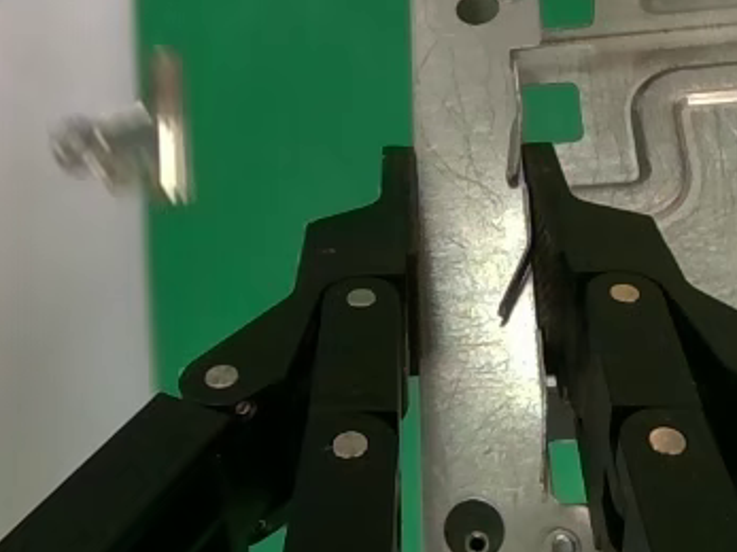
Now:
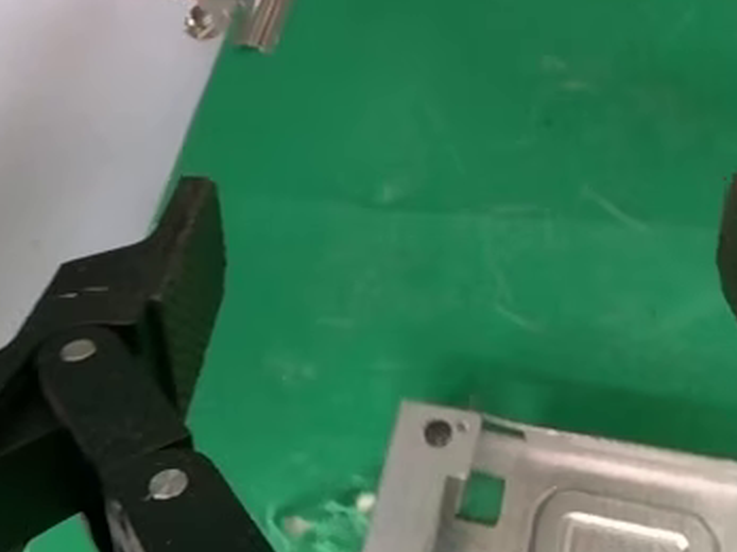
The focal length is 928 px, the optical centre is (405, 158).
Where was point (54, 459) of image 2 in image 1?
on the gripper
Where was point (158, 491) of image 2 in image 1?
on the gripper
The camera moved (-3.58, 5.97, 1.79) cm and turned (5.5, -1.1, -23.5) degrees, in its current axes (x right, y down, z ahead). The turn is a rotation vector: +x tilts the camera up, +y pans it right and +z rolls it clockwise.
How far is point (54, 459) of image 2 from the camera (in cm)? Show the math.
In image 1: it moves with the camera, so can't triangulate
Depth ≈ 10.7 cm
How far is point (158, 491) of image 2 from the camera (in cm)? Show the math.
In image 1: it moves with the camera, so can't triangulate
Depth ≈ 9.0 cm
